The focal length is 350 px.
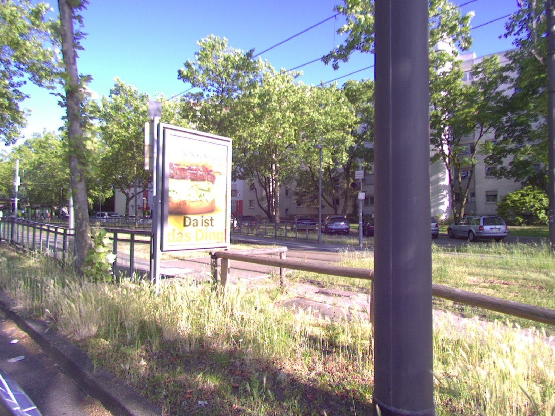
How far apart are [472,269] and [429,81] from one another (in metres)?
8.09

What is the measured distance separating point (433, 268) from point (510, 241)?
14.3 metres

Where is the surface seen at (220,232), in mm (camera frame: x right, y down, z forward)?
(-1018, 421, 6128)

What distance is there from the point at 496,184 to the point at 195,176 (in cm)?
4067

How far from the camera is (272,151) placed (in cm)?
3130

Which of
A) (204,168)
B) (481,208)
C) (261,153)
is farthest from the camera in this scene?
(481,208)

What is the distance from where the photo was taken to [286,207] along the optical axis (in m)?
53.3

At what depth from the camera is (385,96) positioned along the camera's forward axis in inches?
79.1

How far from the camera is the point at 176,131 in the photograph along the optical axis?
17.9 ft

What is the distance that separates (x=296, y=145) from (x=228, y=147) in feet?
94.0

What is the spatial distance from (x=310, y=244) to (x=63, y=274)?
11.0 m

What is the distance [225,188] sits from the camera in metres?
6.19

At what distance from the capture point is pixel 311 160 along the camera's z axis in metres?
33.9

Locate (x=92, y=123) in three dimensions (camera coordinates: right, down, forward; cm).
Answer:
(-299, -132, 557)

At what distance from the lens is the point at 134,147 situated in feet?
102

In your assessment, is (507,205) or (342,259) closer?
(342,259)

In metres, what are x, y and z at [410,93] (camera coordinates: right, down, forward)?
(0.74, -0.62, 1.92)

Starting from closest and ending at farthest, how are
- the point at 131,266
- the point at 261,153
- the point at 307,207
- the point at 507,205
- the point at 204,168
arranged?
the point at 204,168, the point at 131,266, the point at 261,153, the point at 507,205, the point at 307,207

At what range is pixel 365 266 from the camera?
8.85 m

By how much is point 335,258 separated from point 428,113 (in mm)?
9493

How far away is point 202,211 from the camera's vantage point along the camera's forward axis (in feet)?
19.2

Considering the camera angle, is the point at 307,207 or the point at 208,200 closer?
the point at 208,200
